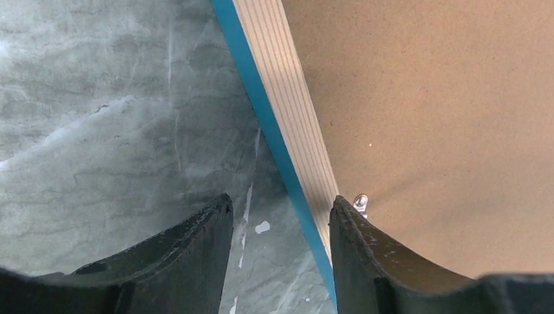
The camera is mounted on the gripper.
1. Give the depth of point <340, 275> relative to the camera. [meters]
Roughly 0.109m from the viewpoint.
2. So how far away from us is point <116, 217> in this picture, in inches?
5.3in.
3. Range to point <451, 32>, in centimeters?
Close to 16.3cm.
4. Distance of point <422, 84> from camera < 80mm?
No.
